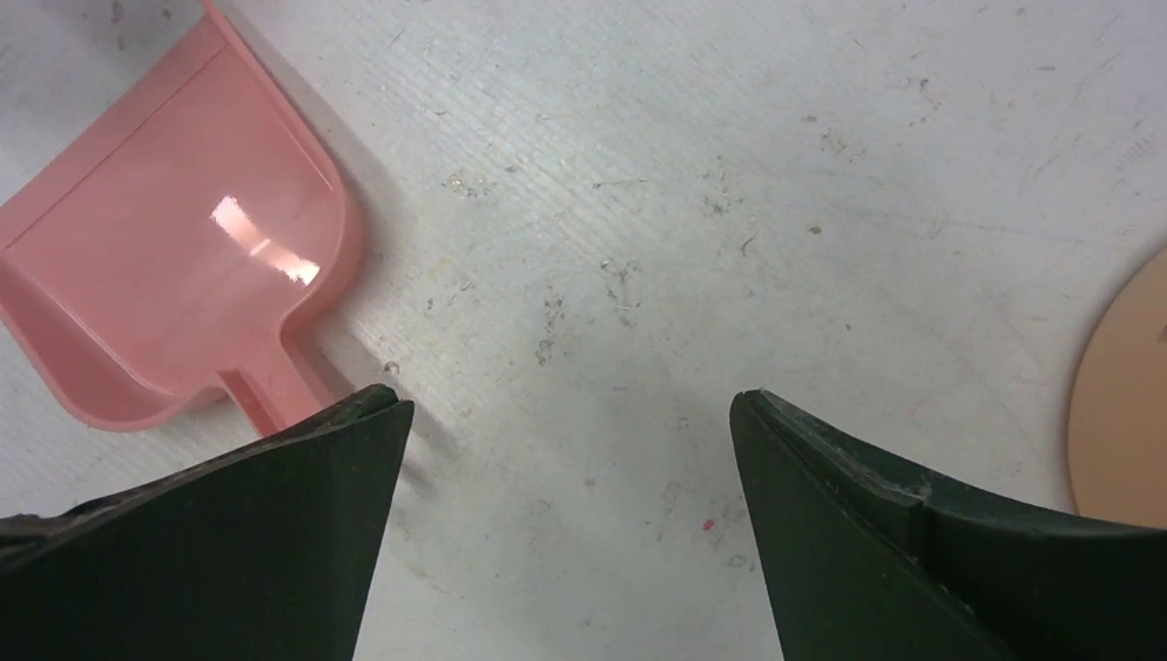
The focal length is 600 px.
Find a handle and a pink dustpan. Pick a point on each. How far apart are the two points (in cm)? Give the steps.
Handle: at (281, 393), depth ≈ 22.1 cm
Pink dustpan: at (180, 233), depth ≈ 24.8 cm
Difference across the image ≈ 8.5 cm
Depth difference = 24.8 − 22.1 = 2.7 cm
Total distance = √(difference across the image² + depth difference²) = √(8.5² + 2.7²) = 8.9 cm
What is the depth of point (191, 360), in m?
0.250
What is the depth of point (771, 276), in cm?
24.8
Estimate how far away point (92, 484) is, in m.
0.252
